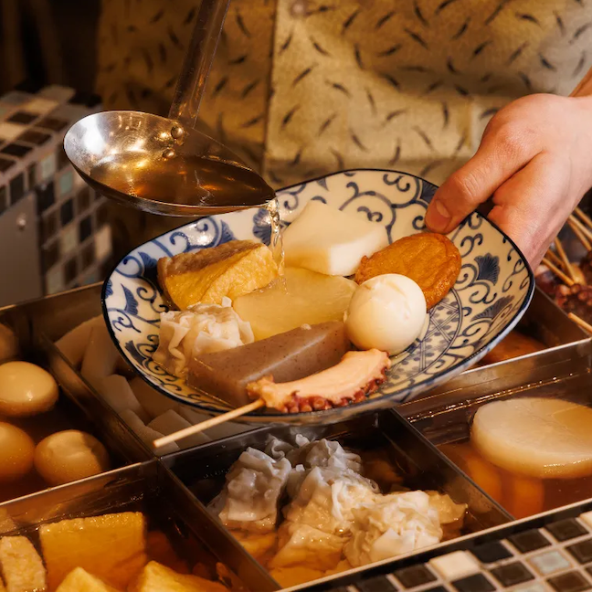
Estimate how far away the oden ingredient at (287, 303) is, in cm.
128.8
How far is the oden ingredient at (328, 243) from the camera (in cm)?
132.3
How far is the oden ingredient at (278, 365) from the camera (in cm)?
121.1
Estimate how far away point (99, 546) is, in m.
1.187
